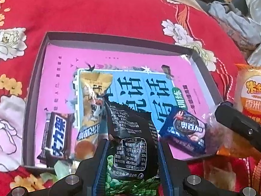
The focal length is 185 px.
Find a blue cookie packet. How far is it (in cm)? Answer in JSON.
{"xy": [184, 131], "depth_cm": 24.6}
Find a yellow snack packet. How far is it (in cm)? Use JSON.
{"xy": [91, 108], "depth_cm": 20.2}
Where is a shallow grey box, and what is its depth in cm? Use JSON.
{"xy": [35, 101], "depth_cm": 21.8}
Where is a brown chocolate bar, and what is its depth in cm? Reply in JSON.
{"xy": [58, 136], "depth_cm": 19.6}
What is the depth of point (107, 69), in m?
0.303
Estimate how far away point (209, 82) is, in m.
0.338
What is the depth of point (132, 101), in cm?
27.8
